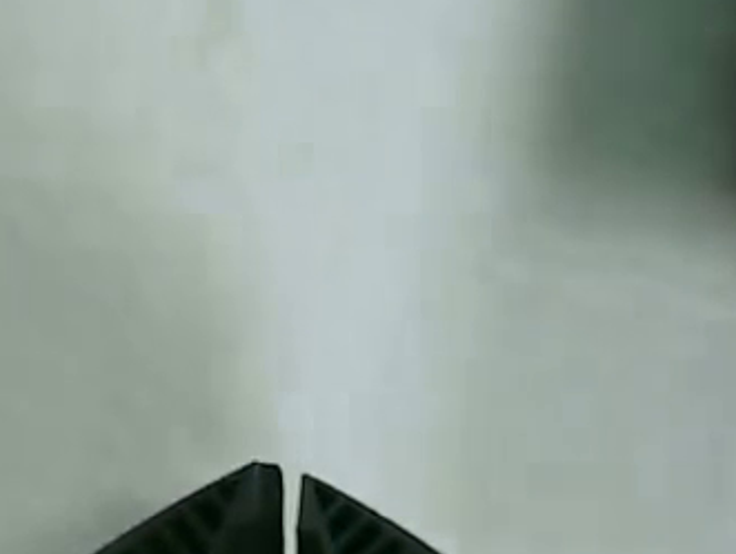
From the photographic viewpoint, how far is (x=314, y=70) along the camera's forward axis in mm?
143

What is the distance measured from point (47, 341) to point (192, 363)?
0.020 m

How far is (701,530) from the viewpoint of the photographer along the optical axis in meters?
0.148

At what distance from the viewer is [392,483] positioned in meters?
0.142

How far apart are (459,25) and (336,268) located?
0.038 m

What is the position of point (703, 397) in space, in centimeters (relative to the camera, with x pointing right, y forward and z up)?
(4.9, 14.8, -1.8)

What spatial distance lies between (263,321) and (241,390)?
1.0 cm

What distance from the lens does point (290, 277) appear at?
14.1 cm

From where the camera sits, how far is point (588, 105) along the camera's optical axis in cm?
14.7

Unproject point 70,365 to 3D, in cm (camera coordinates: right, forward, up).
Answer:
(-4.1, 13.7, -1.2)

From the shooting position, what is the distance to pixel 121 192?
139 millimetres

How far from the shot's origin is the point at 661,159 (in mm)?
149

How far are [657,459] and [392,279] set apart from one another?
0.047 meters

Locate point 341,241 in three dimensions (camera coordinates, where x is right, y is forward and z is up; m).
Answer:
(-0.004, 0.142, 0.005)

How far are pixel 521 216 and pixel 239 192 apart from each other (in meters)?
0.040

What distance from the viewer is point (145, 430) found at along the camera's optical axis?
138 mm

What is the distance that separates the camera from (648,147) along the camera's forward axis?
0.487 ft
